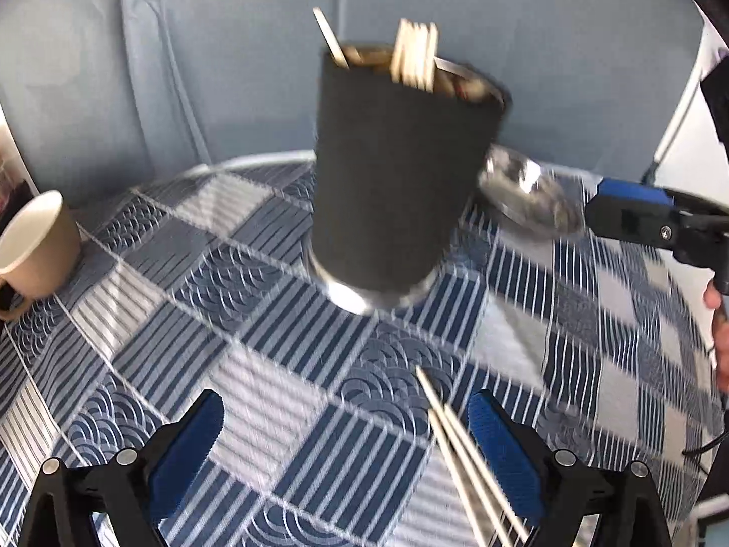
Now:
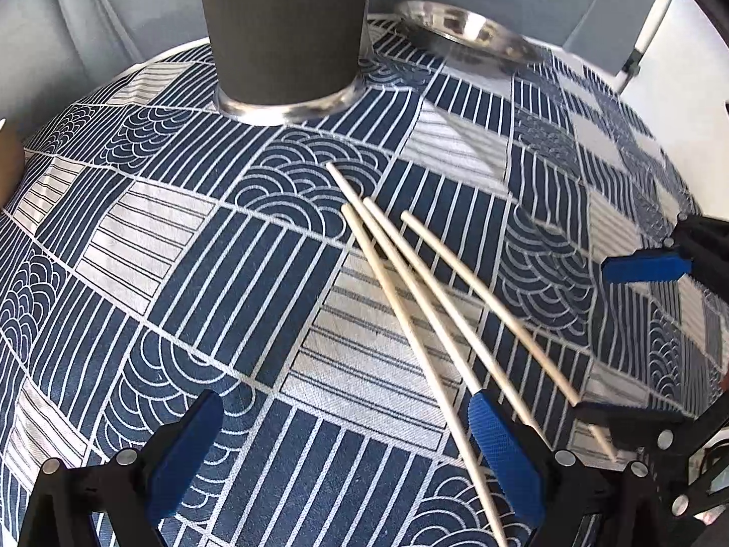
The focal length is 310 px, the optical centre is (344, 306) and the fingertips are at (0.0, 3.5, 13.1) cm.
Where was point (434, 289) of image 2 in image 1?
[493, 489]
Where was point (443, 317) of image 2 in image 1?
[498, 511]
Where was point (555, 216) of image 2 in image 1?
[574, 397]
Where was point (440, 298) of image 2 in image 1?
[497, 497]
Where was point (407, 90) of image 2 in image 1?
[475, 279]
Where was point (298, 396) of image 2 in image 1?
out of view
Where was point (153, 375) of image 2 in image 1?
[279, 536]
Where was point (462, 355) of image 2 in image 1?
[507, 535]
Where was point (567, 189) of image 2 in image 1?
[586, 366]
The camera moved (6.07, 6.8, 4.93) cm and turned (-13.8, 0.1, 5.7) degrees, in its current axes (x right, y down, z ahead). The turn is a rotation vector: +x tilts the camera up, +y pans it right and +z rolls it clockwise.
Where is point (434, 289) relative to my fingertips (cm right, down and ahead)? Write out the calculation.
Same point in image 1: (493, 489)
Lens distortion: too large to triangulate
Depth ≈ 13.9 cm
Right of the camera ≈ 4.2 cm
Down from the camera ≈ -0.8 cm
Offset = (right, down, depth) - fingertips = (4.2, -0.8, 13.9) - (0.0, 3.5, 13.1) = (4.2, -4.3, 0.8) cm
If I closed now, would that point be between the fingertips? no
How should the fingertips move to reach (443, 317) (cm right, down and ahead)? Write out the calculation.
Same point in image 1: (498, 511)
Lens distortion: too large to triangulate
Depth ≈ 13.8 cm
Right of the camera ≈ 4.6 cm
Down from the camera ≈ 0.5 cm
Offset = (right, down, depth) - fingertips = (4.6, 0.5, 13.8) - (0.0, 3.5, 13.1) = (4.6, -3.0, 0.7) cm
If I closed now, would that point be between the fingertips? no
